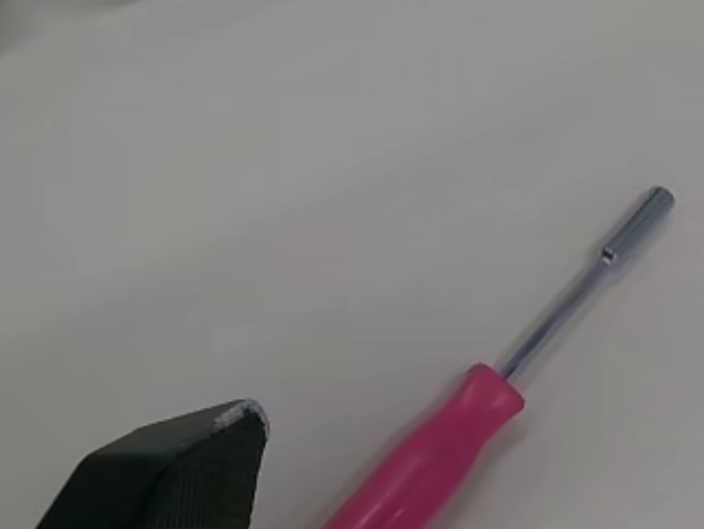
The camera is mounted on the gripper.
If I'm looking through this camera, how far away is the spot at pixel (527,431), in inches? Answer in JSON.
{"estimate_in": 9.2}
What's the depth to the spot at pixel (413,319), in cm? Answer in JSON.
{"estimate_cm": 24.3}
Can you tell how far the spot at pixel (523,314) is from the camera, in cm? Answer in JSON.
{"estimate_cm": 24.7}
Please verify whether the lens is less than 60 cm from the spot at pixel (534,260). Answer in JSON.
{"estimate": true}
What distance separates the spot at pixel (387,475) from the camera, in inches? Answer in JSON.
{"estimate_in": 8.4}
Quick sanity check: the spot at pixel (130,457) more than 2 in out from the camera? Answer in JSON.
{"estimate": true}
